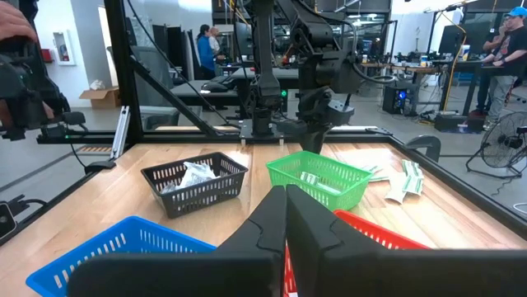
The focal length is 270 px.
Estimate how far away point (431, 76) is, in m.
3.777
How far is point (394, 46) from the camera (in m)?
3.767
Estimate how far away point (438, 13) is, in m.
3.429
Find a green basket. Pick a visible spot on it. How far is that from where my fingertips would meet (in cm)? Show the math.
Where the fingertips would meet: pixel (288, 195), depth ≈ 10.9 cm
Green basket: pixel (344, 177), depth ≈ 48.1 cm
Forward = object depth - fingertip depth = 48.1 - 10.9 = 37.2 cm
Right of the fingertips ≈ 13.6 cm
Down from the fingertips ≈ 3.2 cm
Straight-line distance = √(forward² + right² + down²) = √(37.2² + 13.6² + 3.2²) = 39.7 cm
